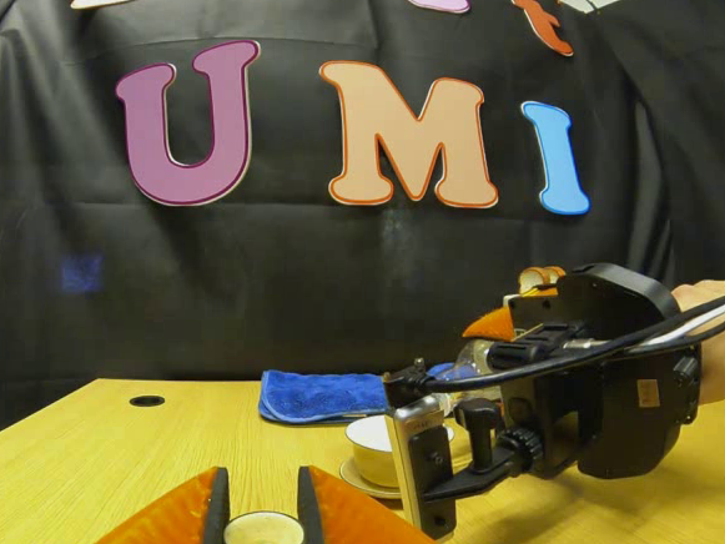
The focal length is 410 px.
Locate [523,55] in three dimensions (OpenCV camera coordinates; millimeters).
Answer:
(437, -598, 796)

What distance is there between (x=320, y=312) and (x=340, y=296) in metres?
0.05

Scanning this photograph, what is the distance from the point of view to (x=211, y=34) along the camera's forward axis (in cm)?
61.2

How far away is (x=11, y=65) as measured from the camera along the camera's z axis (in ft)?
1.49

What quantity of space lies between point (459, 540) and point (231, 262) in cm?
55.5

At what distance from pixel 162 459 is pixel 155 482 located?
0.171ft

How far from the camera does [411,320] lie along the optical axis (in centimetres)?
70.0

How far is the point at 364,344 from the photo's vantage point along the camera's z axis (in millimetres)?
683

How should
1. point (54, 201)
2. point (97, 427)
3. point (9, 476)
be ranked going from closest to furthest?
point (9, 476) → point (97, 427) → point (54, 201)

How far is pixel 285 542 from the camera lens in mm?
90

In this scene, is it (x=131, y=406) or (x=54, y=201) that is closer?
(x=131, y=406)

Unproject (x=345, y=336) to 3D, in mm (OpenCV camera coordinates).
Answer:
(-28, 124, 674)

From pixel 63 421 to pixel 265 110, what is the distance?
633 millimetres

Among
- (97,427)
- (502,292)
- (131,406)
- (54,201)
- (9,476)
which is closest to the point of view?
(9,476)

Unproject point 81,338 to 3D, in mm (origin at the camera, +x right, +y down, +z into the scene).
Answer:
(-478, 128, 553)

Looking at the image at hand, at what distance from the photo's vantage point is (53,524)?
15.1cm

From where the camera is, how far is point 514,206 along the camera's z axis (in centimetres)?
75.1

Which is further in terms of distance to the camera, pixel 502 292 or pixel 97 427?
pixel 502 292

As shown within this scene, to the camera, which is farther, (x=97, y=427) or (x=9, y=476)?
(x=97, y=427)

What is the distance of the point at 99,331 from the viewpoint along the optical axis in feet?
1.85

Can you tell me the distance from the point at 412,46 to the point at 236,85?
1.377 feet

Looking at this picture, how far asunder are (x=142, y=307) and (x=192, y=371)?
153 mm

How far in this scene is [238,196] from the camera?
0.62 metres
